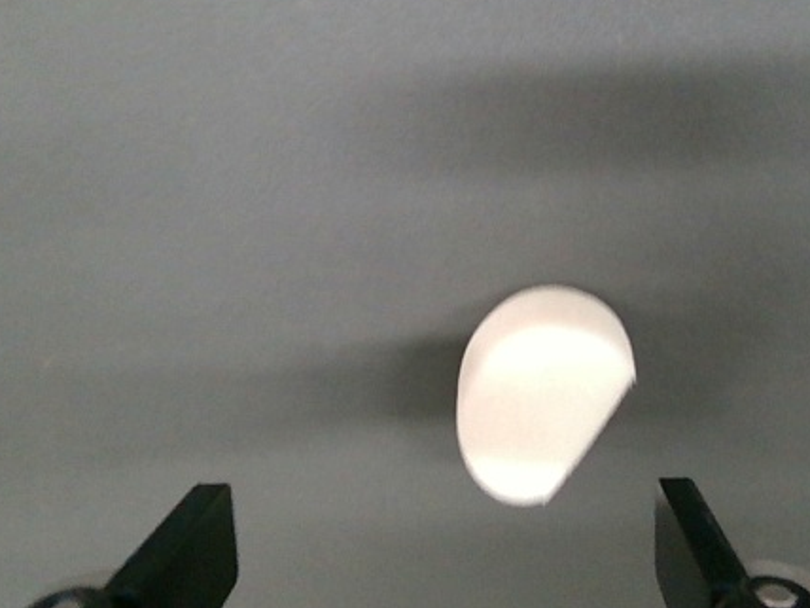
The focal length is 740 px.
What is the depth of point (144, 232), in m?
0.23
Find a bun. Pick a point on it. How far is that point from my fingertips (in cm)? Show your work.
Where the fingertips would meet: pixel (448, 530), depth ≈ 16.4 cm
Bun: pixel (542, 394), depth ≈ 21.3 cm
Ahead = object depth - fingertip depth = 21.3 - 16.4 = 4.9 cm
Right of the fingertips ≈ 2.4 cm
Down from the fingertips ≈ -2.1 cm
Total distance = √(ahead² + right² + down²) = √(4.9² + 2.4² + (-2.1)²) = 5.8 cm
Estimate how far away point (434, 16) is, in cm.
20.8
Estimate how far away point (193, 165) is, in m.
0.22
